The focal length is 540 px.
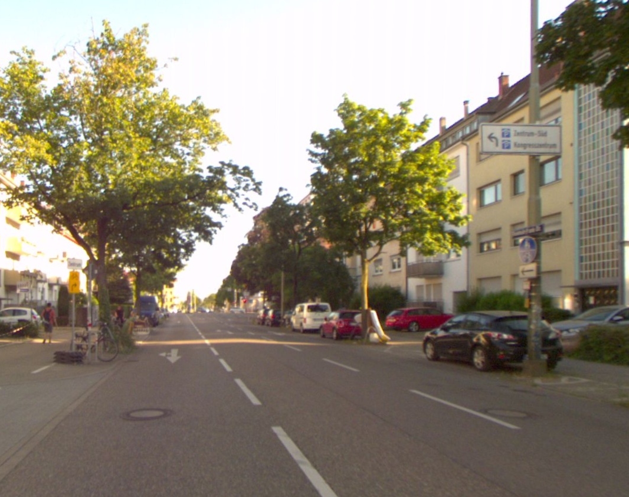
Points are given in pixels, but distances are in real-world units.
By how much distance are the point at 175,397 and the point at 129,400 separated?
837 millimetres

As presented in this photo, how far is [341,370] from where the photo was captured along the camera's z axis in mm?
13306

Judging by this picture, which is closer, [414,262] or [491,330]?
[491,330]

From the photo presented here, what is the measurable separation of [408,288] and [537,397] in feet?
117

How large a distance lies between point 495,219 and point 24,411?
31.1 metres

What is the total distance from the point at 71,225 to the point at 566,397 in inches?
577

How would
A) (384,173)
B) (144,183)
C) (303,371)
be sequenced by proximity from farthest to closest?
(384,173), (144,183), (303,371)

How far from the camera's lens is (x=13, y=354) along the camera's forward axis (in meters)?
15.9

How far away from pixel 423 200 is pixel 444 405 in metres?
15.5

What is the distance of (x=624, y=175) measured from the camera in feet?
86.0

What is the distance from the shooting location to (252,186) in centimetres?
1808

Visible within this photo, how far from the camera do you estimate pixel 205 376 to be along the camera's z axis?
1169 cm

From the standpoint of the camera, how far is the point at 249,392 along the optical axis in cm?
965

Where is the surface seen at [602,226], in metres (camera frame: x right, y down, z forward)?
(11.68, -0.71, 27.31)

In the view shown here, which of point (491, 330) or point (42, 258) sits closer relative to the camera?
point (491, 330)

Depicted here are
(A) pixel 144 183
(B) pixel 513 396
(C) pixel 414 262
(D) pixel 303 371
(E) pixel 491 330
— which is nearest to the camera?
(B) pixel 513 396

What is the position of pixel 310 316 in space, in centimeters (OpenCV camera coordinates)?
(-57, 402, 3226)

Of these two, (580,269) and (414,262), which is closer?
(580,269)

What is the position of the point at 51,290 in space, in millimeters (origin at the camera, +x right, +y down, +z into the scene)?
(-28633, 4312, 53241)

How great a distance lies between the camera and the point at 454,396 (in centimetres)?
1017

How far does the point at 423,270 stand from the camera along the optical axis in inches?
1598

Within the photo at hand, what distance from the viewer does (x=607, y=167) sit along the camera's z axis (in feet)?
88.8

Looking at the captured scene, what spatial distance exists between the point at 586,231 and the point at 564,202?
6.41ft
